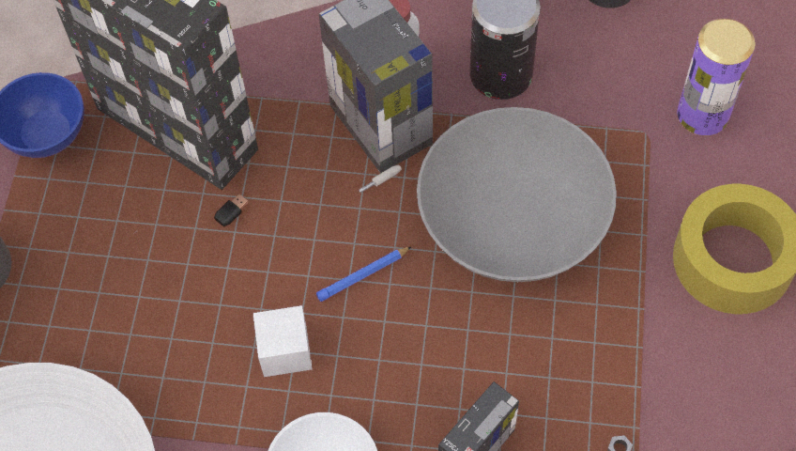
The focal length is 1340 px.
How far from the surface at [706, 222] is the pencil at pixel [360, 273]? Don't use digits.
Answer:
Thirty-four centimetres.
Compute the depth of the pencil at pixel [360, 273] in camera coordinates. Don't use digits.
Answer:
One hundred twenty-nine centimetres.
Find the distance between the bowl at pixel [516, 194] and the camera. Don't use digits.
Answer:
One hundred thirty-three centimetres.
The box at pixel [167, 77] — depth? Don't use digits.
Answer:
One hundred twenty-one centimetres.
What is the depth value of the can at pixel [715, 76]? Don't use digits.
Answer:
One hundred twenty-seven centimetres.
I want to know how far the surface at [706, 222] is from the camera. Don't use digits.
Answer:
One hundred twenty-eight centimetres.
